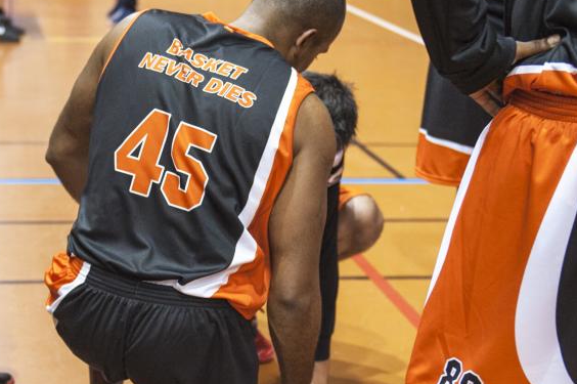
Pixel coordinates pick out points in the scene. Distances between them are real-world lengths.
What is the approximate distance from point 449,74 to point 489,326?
43 centimetres

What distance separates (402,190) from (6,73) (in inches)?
128

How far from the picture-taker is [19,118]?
20.9 feet

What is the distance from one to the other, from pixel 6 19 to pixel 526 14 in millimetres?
7422

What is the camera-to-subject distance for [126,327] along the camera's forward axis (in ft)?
8.06

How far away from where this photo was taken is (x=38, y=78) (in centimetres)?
742

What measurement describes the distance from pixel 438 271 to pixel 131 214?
783 mm

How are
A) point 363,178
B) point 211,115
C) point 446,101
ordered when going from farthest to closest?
1. point 363,178
2. point 446,101
3. point 211,115

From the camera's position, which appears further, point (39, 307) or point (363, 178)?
point (363, 178)

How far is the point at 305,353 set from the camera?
2523mm

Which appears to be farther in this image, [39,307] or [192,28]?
[39,307]

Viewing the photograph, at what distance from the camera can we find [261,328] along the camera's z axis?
3938 millimetres

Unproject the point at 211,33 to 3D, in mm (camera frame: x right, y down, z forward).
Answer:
(-178, -361, 2587)

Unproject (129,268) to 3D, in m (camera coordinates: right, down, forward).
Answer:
(-0.35, 0.17, 2.44)

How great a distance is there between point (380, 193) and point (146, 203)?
3102mm

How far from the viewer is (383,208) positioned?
5.25 meters

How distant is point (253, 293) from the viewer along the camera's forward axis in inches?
100

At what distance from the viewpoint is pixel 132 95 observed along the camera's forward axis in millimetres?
2519

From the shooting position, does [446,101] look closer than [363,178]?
Yes

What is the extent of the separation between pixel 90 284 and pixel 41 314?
1.44 meters

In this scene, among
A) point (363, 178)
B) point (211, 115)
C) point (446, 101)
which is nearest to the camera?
point (211, 115)

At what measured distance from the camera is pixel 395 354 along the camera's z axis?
3812mm

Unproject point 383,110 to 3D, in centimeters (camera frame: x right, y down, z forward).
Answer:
(58, -51, 717)
